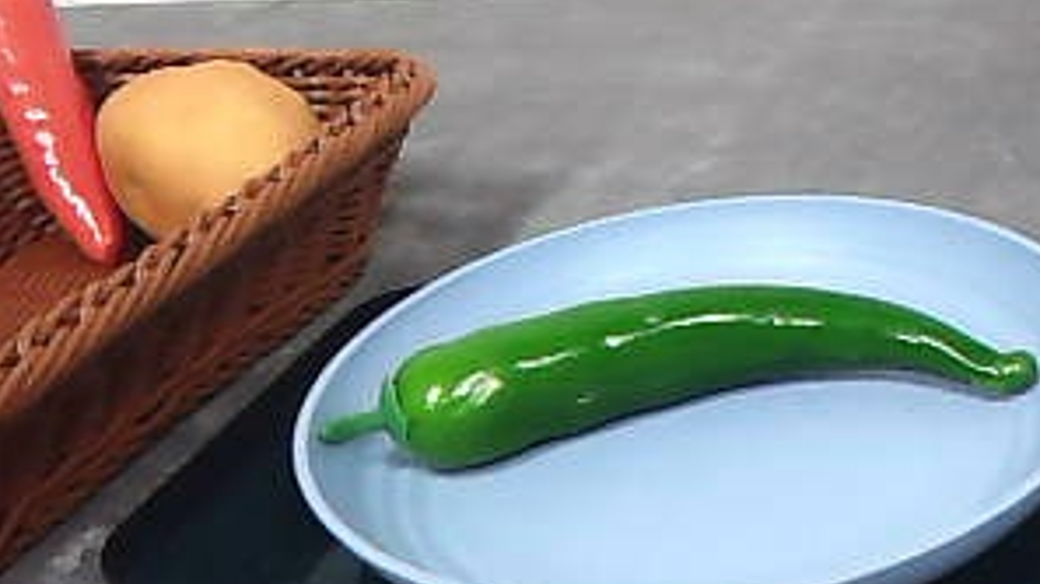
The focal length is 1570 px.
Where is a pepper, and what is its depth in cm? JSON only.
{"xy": [502, 389], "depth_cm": 39.2}
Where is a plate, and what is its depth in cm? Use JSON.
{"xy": [758, 512], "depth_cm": 37.4}
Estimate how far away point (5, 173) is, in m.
0.561
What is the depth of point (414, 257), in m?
0.544
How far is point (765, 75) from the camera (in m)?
0.653
